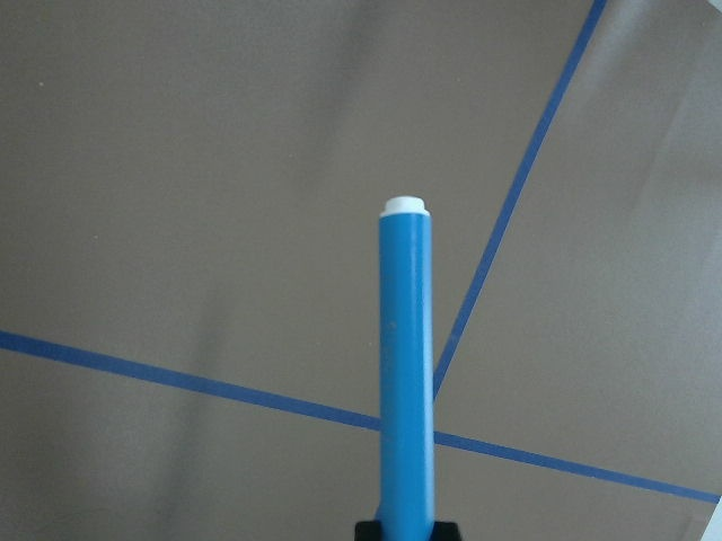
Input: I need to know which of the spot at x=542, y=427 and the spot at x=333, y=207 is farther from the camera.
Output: the spot at x=542, y=427
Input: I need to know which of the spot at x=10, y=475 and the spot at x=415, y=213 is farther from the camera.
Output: the spot at x=10, y=475
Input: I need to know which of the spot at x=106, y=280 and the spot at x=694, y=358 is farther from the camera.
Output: the spot at x=694, y=358
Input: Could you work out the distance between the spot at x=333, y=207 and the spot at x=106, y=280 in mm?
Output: about 142 mm
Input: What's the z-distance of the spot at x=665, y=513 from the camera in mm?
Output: about 530 mm
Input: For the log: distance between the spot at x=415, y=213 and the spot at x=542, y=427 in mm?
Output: about 366 mm
